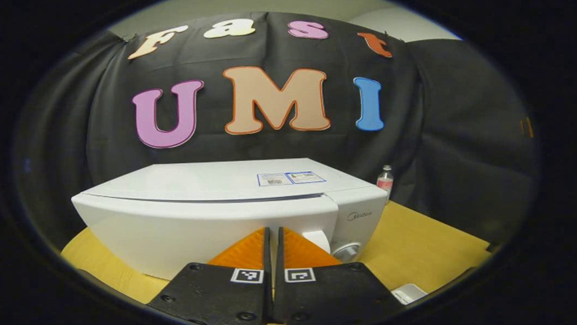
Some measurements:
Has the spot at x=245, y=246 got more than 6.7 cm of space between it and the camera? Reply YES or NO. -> YES.
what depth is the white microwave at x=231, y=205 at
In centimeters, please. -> 14.4 cm.
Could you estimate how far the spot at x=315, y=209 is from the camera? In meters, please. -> 0.147 m.
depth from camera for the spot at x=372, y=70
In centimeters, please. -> 58.1 cm.
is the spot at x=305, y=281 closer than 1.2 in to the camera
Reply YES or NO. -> NO.
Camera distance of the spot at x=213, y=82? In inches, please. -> 19.6 in.
